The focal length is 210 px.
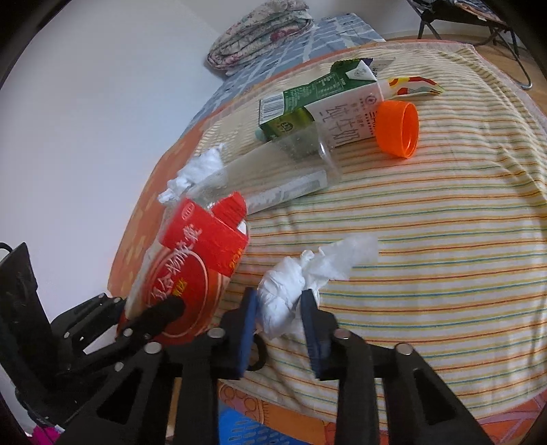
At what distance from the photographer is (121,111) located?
2.140ft

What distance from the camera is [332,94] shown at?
126 mm

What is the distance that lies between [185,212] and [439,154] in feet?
0.655

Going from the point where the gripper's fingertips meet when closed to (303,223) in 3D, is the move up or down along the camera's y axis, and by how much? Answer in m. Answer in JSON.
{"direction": "up", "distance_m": 0.049}

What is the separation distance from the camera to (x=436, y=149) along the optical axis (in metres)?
0.123

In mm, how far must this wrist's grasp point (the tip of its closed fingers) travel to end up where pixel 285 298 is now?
18

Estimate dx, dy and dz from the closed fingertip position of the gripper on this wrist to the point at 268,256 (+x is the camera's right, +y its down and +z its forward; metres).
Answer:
(-0.007, -0.021, 0.047)

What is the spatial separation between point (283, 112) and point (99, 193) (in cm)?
86.8

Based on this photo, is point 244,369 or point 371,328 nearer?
point 244,369

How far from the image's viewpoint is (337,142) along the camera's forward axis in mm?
178

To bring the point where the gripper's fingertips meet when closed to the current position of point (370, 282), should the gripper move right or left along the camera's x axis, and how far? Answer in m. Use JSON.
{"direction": "right", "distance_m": 0.059}

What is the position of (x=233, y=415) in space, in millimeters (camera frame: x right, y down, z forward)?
(-52, 222, 190)

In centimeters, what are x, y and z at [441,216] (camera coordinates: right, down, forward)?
(11.1, -1.4, 10.8)

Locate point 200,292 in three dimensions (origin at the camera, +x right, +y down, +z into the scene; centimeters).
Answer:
(-5.6, 4.1, 14.9)

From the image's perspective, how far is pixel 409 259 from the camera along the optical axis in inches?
4.42

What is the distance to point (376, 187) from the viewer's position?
145 millimetres

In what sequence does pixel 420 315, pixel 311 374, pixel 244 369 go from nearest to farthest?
pixel 244 369
pixel 420 315
pixel 311 374

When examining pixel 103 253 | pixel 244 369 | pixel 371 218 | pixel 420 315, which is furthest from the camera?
pixel 103 253

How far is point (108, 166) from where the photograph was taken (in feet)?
2.128

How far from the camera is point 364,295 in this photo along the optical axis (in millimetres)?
121

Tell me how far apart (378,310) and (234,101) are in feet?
2.045

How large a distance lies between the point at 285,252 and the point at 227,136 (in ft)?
0.920

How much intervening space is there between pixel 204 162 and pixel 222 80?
139.7cm

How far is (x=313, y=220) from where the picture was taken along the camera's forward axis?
0.543ft

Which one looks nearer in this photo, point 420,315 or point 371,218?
point 420,315

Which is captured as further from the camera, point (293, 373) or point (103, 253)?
point (103, 253)

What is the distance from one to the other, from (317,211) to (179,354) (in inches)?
5.51
